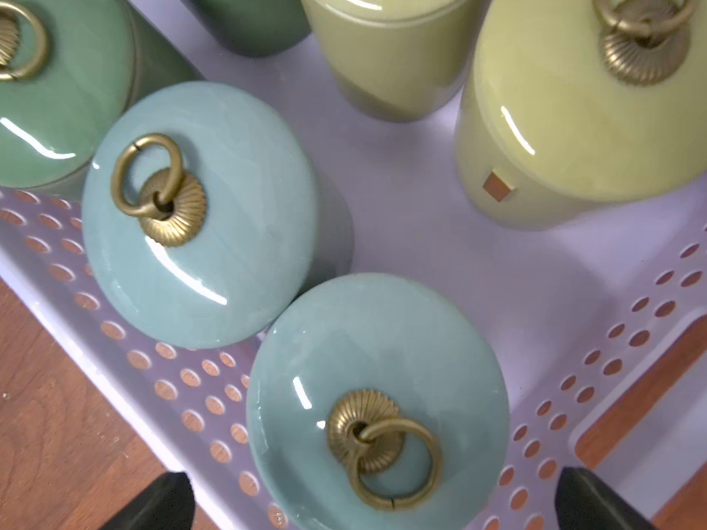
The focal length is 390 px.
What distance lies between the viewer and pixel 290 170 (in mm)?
116

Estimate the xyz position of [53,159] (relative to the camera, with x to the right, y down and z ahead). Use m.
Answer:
(-0.095, -0.031, 0.131)

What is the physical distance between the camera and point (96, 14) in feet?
0.426

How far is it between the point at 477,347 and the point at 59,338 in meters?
0.135

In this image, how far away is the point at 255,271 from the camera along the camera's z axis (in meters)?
0.115

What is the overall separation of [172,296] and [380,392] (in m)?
0.067

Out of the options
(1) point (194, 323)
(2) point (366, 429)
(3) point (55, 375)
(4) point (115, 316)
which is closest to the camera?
(2) point (366, 429)

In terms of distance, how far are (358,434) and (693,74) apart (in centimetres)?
12.2

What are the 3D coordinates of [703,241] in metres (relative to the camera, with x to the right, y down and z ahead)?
(0.154, -0.009, 0.159)

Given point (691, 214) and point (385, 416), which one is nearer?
point (385, 416)

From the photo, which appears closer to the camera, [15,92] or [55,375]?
[15,92]

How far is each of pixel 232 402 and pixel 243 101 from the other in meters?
0.106

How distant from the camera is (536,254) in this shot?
185mm

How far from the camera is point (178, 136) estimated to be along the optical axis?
0.385ft

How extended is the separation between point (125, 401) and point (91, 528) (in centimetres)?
15.6

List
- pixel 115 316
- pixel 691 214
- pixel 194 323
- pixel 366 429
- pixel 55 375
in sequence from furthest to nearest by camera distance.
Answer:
pixel 55 375 > pixel 691 214 > pixel 115 316 > pixel 194 323 > pixel 366 429

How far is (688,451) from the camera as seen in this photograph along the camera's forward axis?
0.101m

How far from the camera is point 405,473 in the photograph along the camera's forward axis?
101mm

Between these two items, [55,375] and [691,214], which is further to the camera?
[55,375]

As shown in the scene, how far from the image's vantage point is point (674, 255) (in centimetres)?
17.0

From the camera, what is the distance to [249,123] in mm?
118

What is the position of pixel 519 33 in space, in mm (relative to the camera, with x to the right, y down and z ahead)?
(47, -60, 107)

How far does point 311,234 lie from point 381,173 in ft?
0.310
